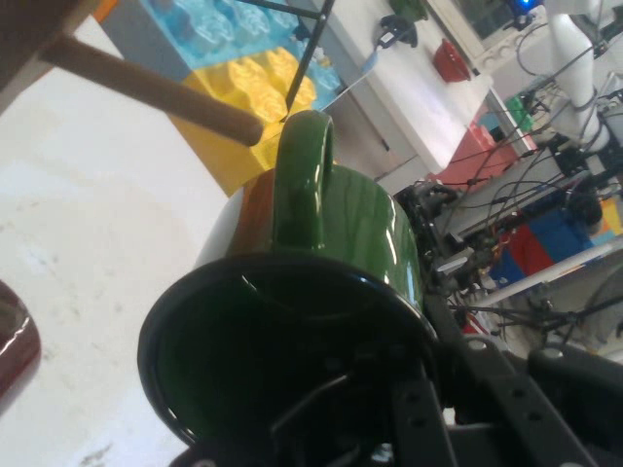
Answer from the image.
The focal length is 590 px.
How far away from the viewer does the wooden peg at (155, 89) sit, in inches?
That's 6.6 in.

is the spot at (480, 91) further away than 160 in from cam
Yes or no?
no

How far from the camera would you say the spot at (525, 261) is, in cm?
I'd estimate 243.0 cm.

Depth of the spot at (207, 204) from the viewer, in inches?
Its depth is about 23.3 in.

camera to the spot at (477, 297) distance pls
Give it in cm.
Looks like 212.0 cm.

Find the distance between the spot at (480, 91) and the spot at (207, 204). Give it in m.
I'd say 1.426 m.

